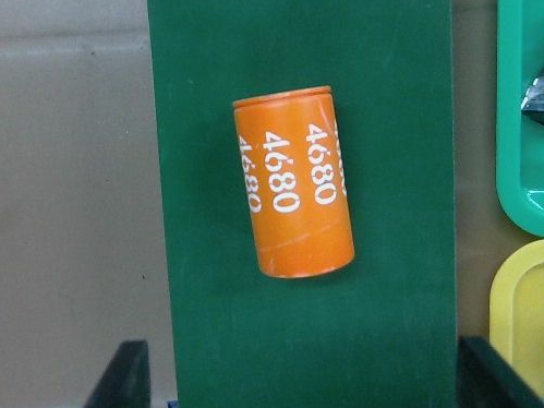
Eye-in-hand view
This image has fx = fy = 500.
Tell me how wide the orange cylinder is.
4.6 centimetres
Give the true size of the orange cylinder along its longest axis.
8.3 centimetres
